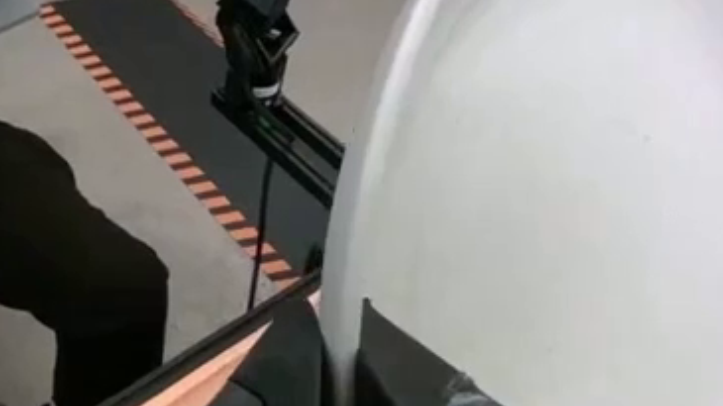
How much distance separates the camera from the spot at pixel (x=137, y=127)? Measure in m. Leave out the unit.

1.747

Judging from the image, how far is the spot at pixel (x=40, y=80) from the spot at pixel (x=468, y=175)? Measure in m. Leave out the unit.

1.950

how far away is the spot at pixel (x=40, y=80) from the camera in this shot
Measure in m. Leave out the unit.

1.784

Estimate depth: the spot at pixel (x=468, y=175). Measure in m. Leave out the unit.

0.135

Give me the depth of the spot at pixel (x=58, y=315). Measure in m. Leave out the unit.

0.707

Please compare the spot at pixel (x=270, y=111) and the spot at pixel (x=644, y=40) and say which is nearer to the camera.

spot at pixel (x=644, y=40)

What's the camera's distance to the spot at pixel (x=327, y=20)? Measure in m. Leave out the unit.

2.359

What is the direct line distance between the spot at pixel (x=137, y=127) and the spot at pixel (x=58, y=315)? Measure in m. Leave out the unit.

1.132

